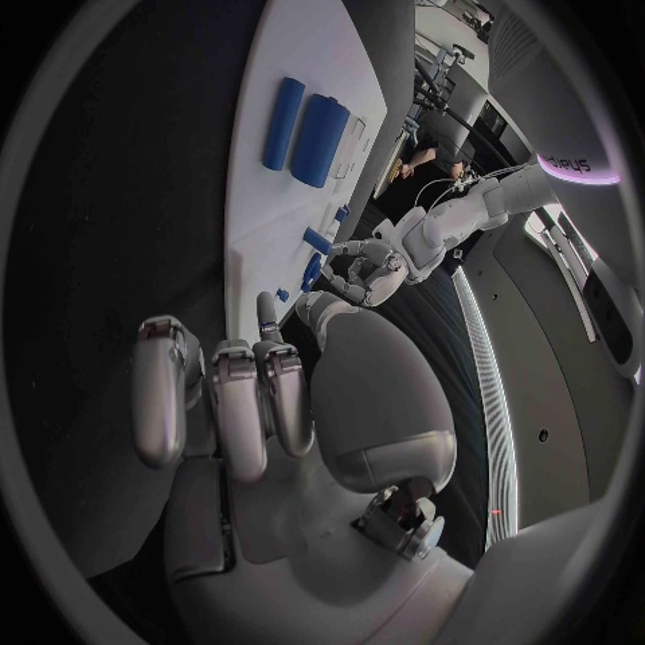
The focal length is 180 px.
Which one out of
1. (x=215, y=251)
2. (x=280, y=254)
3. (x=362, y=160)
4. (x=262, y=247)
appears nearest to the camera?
(x=215, y=251)

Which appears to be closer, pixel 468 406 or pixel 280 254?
pixel 280 254

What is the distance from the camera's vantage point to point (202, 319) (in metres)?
0.145

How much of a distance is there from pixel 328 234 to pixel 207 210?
0.330m

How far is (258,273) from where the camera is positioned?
16.4 centimetres

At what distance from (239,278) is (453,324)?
2193 mm

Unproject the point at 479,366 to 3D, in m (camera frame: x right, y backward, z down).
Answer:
(1.664, -1.405, 0.364)

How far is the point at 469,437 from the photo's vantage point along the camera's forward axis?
3.002ft

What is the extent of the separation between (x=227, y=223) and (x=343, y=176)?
0.178 meters

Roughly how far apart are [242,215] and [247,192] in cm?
1.5

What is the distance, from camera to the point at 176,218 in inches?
3.04

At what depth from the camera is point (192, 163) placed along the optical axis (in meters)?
0.068

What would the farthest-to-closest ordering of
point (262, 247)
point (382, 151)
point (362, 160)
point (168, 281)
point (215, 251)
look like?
1. point (382, 151)
2. point (362, 160)
3. point (262, 247)
4. point (215, 251)
5. point (168, 281)

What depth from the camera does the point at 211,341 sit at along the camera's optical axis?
0.176 meters

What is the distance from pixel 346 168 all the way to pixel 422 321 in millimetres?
1429

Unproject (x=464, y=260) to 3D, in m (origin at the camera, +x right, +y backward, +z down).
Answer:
(2.480, -2.400, -0.843)

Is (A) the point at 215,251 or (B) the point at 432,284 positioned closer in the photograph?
(A) the point at 215,251

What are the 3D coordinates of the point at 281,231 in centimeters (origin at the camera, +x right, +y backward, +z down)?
(-3.5, -16.6, -7.1)

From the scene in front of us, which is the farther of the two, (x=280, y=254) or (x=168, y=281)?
(x=280, y=254)

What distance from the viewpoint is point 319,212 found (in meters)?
0.269

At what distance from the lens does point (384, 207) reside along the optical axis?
233.8 cm

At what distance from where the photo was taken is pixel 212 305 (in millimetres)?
152

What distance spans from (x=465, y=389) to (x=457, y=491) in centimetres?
74.3
